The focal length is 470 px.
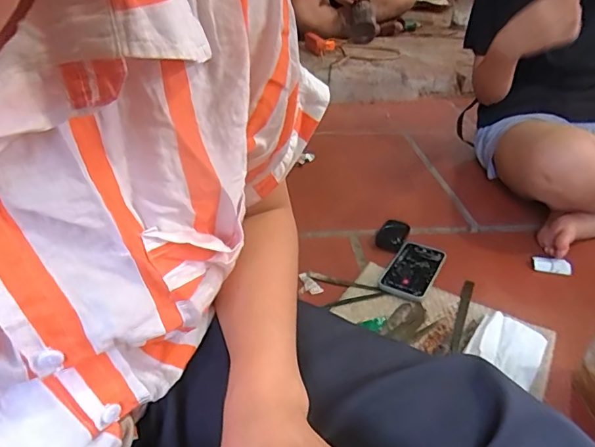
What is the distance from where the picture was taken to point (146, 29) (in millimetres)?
176

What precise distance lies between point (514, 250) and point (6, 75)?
886mm

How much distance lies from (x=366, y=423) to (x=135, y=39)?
0.856 feet

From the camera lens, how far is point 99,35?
0.562ft

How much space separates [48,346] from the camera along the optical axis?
0.724ft

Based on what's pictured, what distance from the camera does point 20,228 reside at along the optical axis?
19.9 centimetres

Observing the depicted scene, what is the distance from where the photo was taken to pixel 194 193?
252mm

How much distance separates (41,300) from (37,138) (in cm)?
7.2

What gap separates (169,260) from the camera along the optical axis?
0.842 feet

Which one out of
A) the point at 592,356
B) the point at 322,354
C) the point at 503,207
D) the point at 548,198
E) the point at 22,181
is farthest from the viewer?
the point at 503,207

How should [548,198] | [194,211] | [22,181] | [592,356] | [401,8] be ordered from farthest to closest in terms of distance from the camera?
[401,8], [548,198], [592,356], [194,211], [22,181]

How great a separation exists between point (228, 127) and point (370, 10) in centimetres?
184.7

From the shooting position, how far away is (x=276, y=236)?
38.3 cm

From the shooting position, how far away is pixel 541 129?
859 mm

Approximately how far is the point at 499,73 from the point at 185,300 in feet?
2.73

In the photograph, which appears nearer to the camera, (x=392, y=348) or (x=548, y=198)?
(x=392, y=348)

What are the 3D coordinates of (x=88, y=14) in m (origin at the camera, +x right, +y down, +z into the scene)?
(-0.076, -0.076, 0.170)

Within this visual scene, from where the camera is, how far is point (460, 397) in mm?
312

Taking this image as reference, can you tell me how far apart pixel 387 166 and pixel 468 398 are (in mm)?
932

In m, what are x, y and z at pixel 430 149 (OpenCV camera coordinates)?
(0.356, -0.198, 1.248)

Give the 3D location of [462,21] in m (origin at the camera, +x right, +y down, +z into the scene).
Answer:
(0.818, -1.000, 2.305)

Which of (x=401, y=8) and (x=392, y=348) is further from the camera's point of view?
(x=401, y=8)
